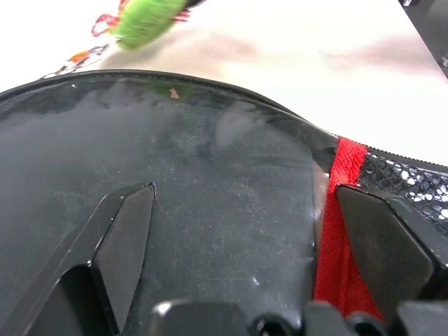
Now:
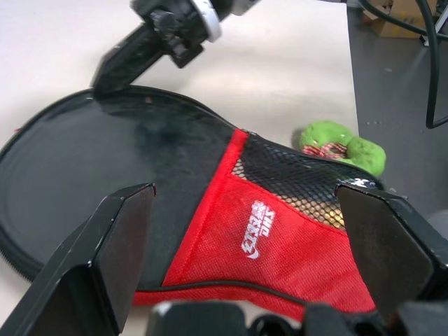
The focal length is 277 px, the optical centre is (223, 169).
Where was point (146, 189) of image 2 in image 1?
on the gripper
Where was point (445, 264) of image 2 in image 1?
on the gripper
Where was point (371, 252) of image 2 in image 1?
on the gripper
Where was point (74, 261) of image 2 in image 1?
on the gripper
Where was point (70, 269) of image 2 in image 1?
on the gripper
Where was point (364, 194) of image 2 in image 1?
on the gripper
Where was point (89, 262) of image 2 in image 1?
on the gripper
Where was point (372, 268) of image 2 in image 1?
on the gripper
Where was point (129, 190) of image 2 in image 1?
on the gripper
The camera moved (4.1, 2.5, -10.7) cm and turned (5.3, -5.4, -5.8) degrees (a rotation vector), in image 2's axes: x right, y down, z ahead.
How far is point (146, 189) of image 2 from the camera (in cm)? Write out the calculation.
Same point in image 1: it moves with the camera, so can't triangulate
Estimated depth ≈ 9.6 cm
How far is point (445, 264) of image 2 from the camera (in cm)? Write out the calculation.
Same point in image 1: it moves with the camera, so can't triangulate
Estimated depth ≈ 5.8 cm
